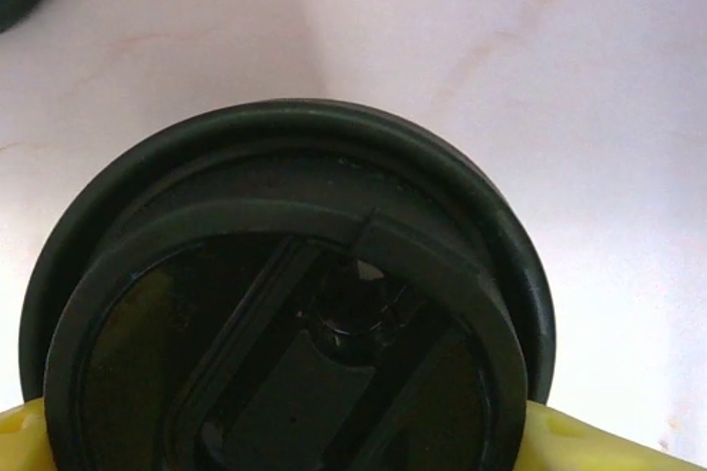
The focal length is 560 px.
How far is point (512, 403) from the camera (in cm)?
7.9
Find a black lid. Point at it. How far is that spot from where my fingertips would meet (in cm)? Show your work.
Where the fingertips would meet: at (286, 434), depth ≈ 9.4 cm
Black lid: at (285, 316), depth ≈ 7.9 cm
Forward = object depth - fingertip depth = 7.9 - 9.4 = -1.5 cm
Right of the fingertips ≈ 0.0 cm
Down from the fingertips ≈ -2.2 cm
Distance = √(forward² + right² + down²) = √((-1.5)² + 0.0² + (-2.2)²) = 2.7 cm
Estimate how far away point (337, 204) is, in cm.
7.4
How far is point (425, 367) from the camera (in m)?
0.079
